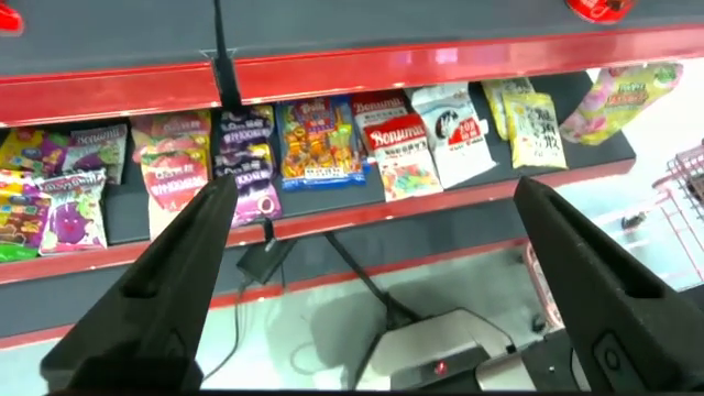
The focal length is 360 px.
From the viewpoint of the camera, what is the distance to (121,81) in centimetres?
30.1

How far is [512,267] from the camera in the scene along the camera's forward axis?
4.079ft

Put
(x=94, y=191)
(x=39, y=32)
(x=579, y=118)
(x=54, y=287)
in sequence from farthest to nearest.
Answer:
(x=54, y=287) > (x=579, y=118) > (x=94, y=191) > (x=39, y=32)

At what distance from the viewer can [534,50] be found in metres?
0.367

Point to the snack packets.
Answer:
(330, 138)

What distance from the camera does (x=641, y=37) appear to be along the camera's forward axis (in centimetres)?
38.7

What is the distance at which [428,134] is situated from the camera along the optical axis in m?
0.753

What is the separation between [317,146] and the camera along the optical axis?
71.3cm

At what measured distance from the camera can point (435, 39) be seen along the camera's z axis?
0.338 metres

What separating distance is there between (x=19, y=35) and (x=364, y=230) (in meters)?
0.908

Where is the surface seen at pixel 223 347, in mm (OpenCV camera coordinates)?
(-374, 409, 1052)

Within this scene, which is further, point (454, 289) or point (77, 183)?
point (454, 289)

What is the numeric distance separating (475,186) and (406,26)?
49.1cm

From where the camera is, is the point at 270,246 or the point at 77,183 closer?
the point at 77,183

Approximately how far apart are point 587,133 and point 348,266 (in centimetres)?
70.3

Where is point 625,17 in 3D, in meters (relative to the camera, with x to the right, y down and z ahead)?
(0.295, -0.206, 0.379)

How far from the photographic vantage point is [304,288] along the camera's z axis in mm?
1068

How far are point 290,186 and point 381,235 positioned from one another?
493mm
